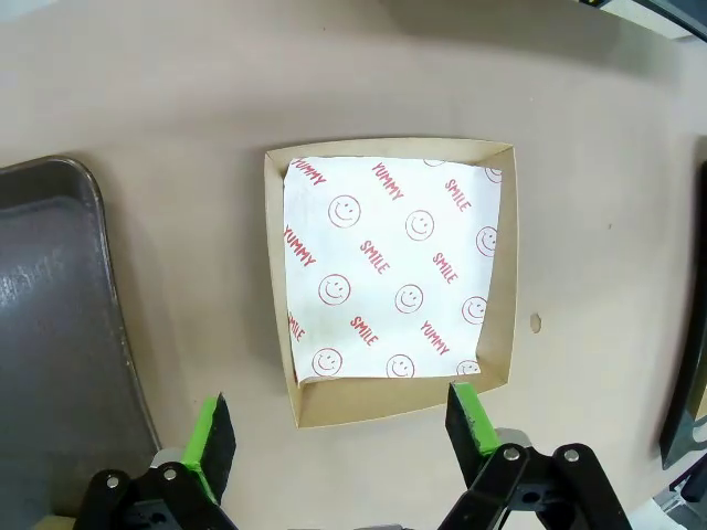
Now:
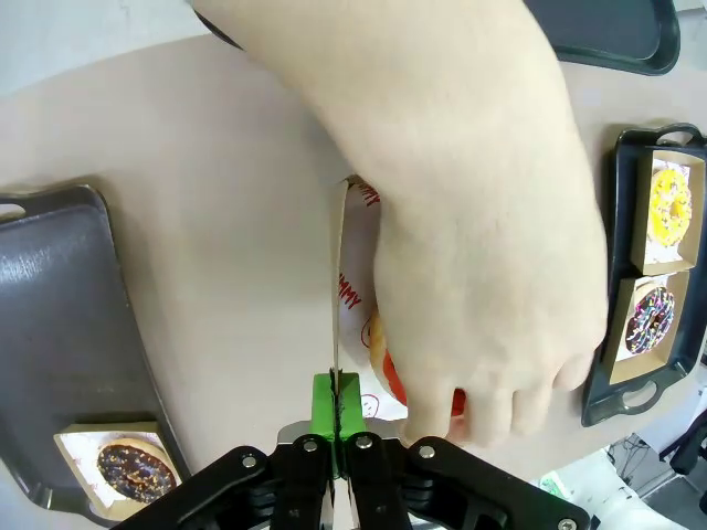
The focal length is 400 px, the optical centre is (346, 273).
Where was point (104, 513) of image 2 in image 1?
out of view
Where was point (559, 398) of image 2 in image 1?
[644, 443]
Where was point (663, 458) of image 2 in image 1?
[673, 488]
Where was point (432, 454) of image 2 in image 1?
on the gripper
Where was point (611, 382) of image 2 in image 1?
[696, 418]
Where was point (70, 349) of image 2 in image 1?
[41, 419]
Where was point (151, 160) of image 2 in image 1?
[177, 131]
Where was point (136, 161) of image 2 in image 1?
[152, 132]
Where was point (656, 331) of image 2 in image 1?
out of view
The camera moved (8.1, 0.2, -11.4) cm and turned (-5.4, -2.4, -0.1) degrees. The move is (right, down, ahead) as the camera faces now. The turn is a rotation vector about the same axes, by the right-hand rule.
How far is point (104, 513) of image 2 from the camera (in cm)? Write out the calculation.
Same point in image 1: out of view, so can't triangulate
Depth by eye ≈ 36.6 cm
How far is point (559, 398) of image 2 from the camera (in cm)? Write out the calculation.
Same point in image 1: (644, 443)
Lens distortion: too large to triangulate
Depth by eye ≈ 46.3 cm
